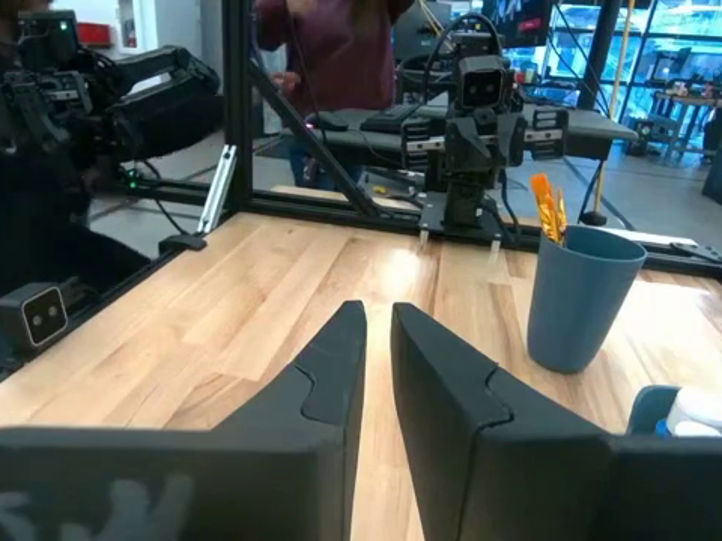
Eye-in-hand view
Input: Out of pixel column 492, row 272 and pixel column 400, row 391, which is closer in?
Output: pixel column 400, row 391
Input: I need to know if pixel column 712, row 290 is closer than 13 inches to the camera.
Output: no
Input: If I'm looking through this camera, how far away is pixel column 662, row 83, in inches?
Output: 193.7 inches
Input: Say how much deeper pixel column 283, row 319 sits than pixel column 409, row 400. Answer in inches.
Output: 16.5 inches
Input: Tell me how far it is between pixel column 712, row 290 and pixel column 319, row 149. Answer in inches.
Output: 22.8 inches
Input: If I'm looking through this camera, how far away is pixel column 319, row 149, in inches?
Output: 29.2 inches
